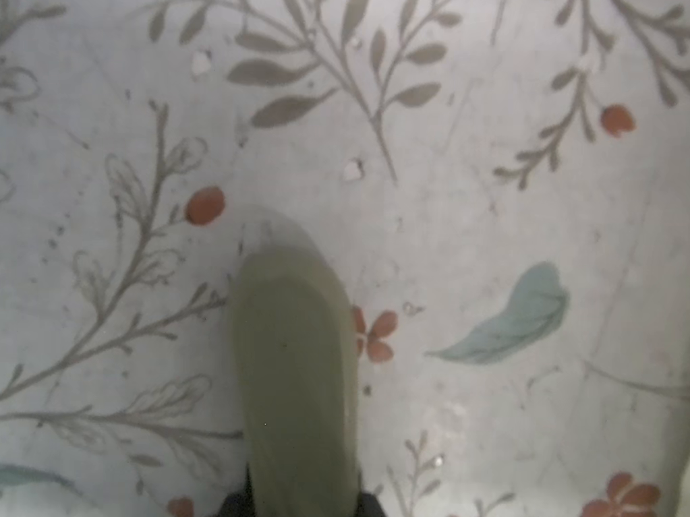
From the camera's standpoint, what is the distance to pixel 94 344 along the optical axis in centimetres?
8.3

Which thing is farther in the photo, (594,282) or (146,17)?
(594,282)

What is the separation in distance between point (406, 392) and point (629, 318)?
46 mm

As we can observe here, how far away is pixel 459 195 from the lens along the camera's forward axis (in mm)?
87

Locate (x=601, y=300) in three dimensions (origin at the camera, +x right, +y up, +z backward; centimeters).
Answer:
(4.9, -0.8, -9.5)

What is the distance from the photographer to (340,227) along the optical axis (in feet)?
0.279

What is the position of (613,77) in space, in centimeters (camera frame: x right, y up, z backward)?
(4.7, 3.0, -8.6)

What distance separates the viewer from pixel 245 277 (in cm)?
8.2

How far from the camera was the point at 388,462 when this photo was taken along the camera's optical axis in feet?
0.317

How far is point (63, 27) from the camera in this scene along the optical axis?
0.236 feet

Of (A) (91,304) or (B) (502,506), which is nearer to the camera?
(A) (91,304)

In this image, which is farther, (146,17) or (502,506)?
(502,506)

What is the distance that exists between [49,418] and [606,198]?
4.53 inches

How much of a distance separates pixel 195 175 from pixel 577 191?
70 mm

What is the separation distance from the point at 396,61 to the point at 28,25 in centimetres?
6.3

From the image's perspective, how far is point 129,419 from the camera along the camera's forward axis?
0.285 ft

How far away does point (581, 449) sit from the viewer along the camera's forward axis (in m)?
0.101

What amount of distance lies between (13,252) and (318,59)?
65 mm

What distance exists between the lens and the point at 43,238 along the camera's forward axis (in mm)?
78

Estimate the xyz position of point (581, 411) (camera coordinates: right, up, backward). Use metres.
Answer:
(0.048, -0.030, -0.099)

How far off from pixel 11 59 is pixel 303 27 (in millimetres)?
50
